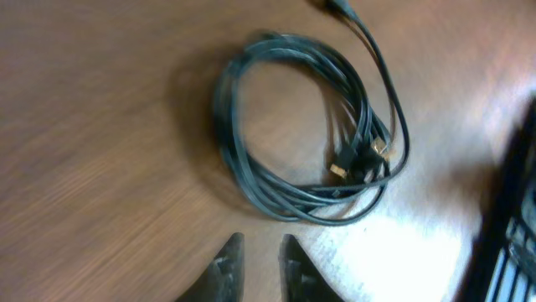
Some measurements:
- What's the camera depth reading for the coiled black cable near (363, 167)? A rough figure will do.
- 10 inches
